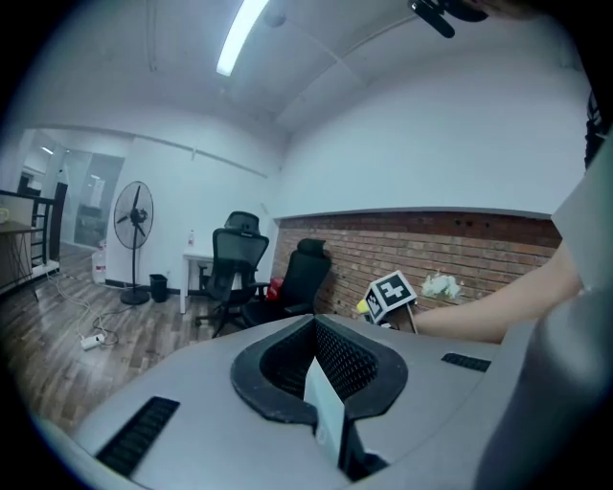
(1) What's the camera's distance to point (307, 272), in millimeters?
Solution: Roughly 1354 mm
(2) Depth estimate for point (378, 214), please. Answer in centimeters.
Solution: Roughly 113 cm
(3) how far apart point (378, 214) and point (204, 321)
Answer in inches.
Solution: Roughly 84 in
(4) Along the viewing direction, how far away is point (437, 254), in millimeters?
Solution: Roughly 761 mm
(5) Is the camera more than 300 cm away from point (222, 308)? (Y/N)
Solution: N
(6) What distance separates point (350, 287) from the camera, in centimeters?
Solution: Roughly 123 cm
